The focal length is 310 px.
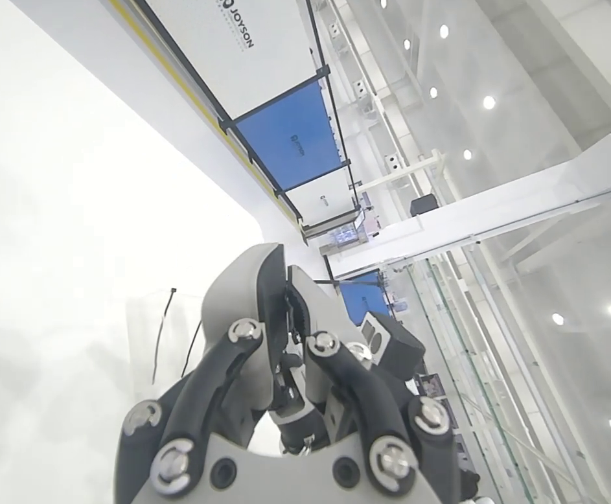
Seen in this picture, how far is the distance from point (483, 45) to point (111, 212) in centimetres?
501.1

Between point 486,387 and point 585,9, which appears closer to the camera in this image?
point 585,9

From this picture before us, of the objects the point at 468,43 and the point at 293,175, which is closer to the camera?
the point at 293,175

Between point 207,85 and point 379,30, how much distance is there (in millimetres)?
4927

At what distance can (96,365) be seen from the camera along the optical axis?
0.789 ft

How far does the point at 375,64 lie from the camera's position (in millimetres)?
5586

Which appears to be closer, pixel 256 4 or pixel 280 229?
pixel 256 4

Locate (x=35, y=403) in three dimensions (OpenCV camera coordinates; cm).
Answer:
(-19.1, 10.7, 18.7)

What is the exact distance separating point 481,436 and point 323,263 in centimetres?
387.5

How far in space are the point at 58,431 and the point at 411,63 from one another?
20.977ft

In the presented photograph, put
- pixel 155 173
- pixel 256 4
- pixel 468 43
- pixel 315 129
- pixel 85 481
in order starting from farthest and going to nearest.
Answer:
pixel 468 43 → pixel 315 129 → pixel 256 4 → pixel 155 173 → pixel 85 481

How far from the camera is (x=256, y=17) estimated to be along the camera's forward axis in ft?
5.920

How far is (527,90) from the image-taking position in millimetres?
3524

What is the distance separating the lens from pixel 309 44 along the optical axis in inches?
79.32

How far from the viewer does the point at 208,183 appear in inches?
22.59

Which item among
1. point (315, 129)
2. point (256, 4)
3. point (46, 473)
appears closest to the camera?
point (46, 473)

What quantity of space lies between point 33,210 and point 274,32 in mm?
2150

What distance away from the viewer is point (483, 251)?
5034 millimetres

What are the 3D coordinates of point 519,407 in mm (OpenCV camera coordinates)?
(3356, 2455, 4675)

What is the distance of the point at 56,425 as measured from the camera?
0.195 m

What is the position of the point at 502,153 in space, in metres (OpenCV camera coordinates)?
(2.619, -1.307, 4.138)

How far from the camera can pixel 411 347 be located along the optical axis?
0.211 meters

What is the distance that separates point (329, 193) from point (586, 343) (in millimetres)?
3638
